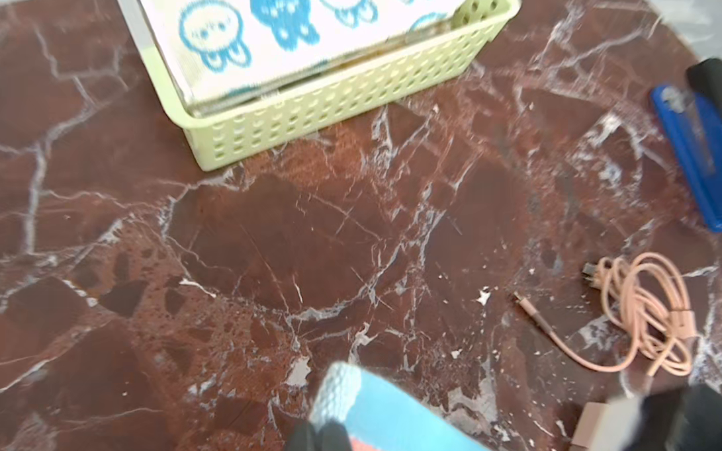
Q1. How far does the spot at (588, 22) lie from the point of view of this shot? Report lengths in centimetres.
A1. 51.7 centimetres

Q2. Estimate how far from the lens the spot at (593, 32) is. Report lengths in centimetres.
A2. 51.4 centimetres

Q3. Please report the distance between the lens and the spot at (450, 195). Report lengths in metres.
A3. 0.394 metres

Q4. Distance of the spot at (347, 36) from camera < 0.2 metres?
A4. Nope

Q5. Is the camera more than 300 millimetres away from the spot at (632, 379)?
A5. Yep

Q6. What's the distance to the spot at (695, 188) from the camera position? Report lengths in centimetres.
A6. 46.1 centimetres

